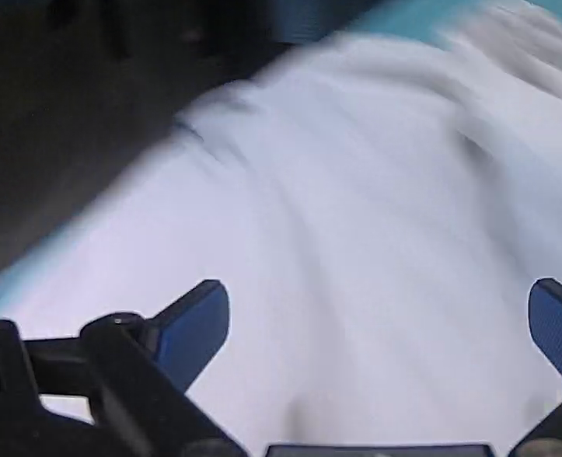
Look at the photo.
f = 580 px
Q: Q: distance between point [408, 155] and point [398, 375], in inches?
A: 5.9
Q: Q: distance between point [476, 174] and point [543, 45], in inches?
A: 5.4
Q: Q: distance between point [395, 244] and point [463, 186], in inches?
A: 2.4
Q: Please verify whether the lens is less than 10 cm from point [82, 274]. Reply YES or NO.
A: NO
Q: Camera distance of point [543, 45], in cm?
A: 37.8
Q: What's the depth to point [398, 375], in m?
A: 0.251
